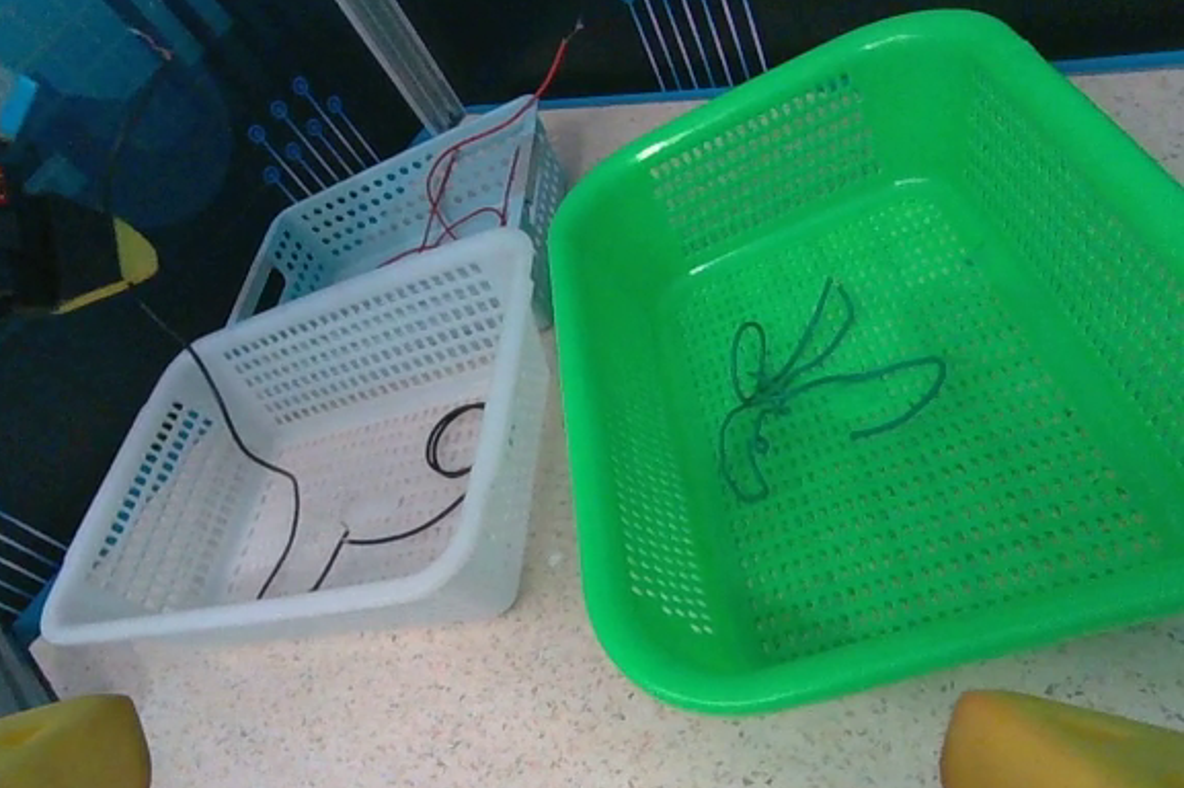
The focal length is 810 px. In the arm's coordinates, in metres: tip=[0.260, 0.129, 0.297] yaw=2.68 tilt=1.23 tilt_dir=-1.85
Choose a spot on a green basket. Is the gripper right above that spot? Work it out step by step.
Green basket: pixel (651, 555)
Spot straight below the gripper: below the picture
Gap right in the picture ≈ -0.057 m
Gap up in the picture ≈ 0.171 m
Picture right, in the arm's axes = (cos(yaw), sin(yaw)) = (cos(2.68), sin(2.68)) = (-0.895, 0.445)
Picture up, in the arm's axes = (-sin(yaw), cos(yaw)) = (-0.445, -0.895)
Move = gap right × picture right + gap up × picture up = -0.057 × (-0.895, 0.445) + 0.171 × (-0.445, -0.895) = (-0.025, -0.178) m
Target = tip + move = (0.260, 0.129) + (-0.025, -0.178) = (0.235, -0.049) m
Length of the move = √((-0.025)² + (-0.178)²) = 0.180 m
Lined up (within 0.02 m)? 0.180 ≥ 0.02, so no
